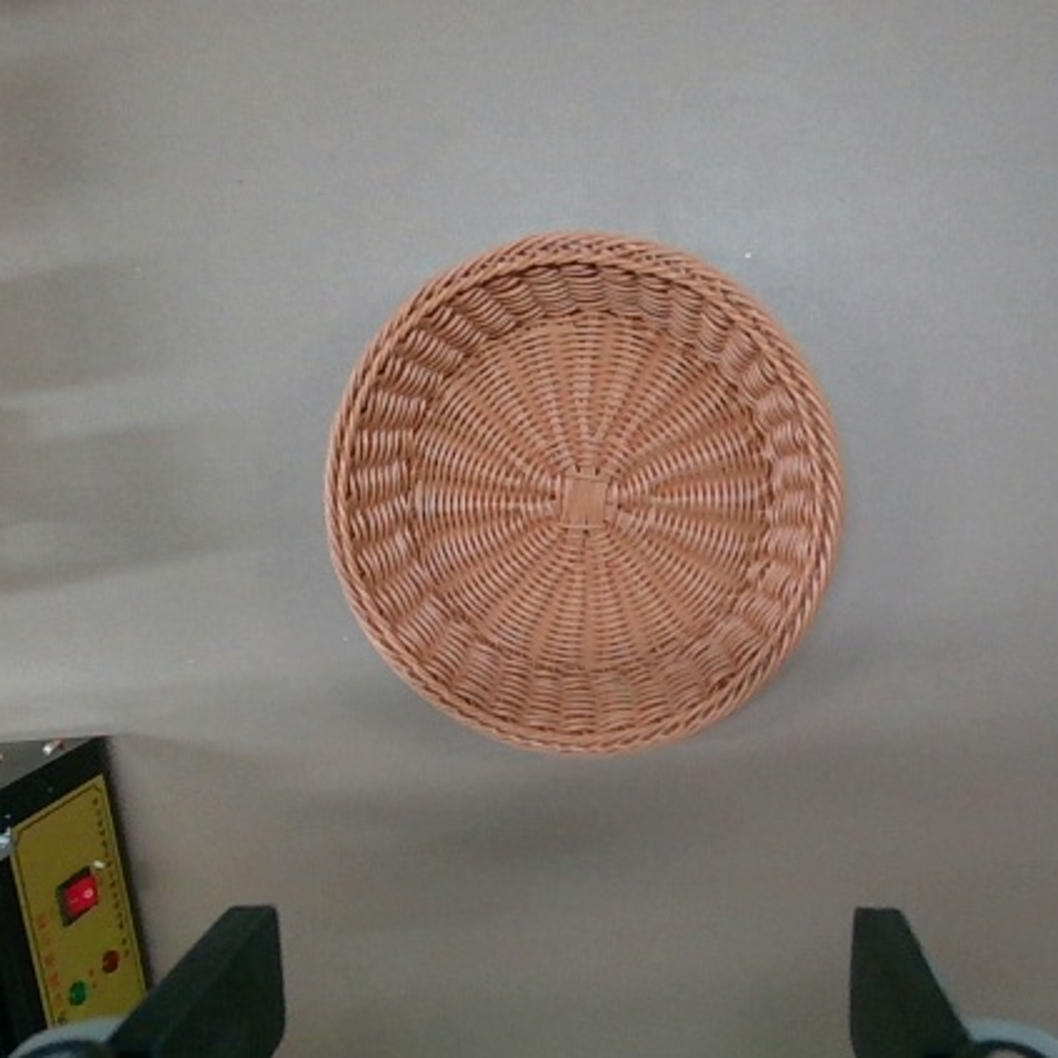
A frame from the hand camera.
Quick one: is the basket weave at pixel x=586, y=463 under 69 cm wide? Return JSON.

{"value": true}

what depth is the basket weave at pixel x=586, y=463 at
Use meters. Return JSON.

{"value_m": 0.59}

